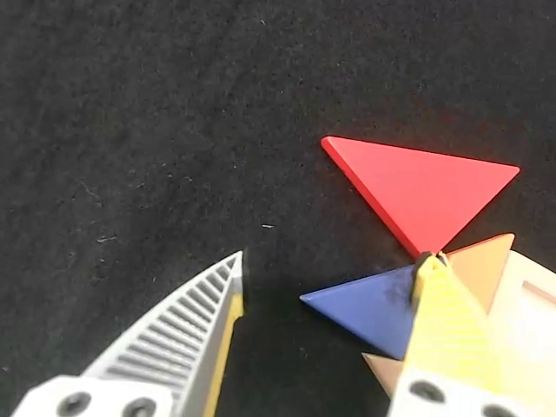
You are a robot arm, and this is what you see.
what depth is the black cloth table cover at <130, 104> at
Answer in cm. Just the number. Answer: 16.1
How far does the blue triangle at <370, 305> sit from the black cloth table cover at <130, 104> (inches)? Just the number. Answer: 4.9
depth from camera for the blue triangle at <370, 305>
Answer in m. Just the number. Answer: 0.157
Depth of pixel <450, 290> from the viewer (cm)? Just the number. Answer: 11.2
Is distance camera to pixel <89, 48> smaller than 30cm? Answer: yes
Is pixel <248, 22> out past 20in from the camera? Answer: no
